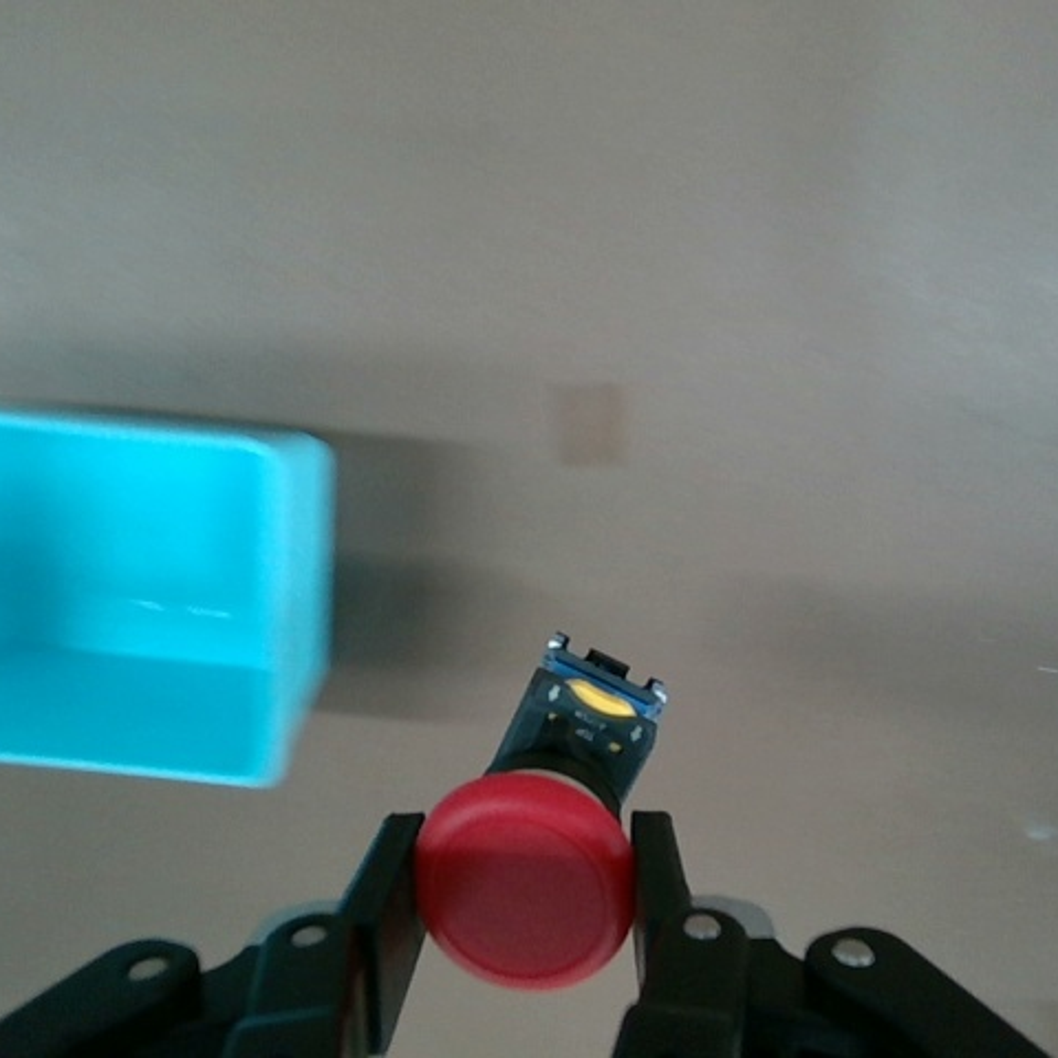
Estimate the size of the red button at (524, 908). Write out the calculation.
True span: about 3.7 cm
Edges: (524, 774), (524, 988)
Span in pixels = 988 - 774 = 214 px
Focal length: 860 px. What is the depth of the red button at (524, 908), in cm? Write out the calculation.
Distance = focal length * true span / span in pixels = 860 * 3.7 / 214 = 14.9 cm
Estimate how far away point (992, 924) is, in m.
0.357
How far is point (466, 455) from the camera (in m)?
0.311
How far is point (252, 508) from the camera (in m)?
0.315
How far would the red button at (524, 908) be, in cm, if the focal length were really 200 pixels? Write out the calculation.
Distance = focal length * true span / span in pixels = 200 * 3.7 / 214 = 3.5 cm
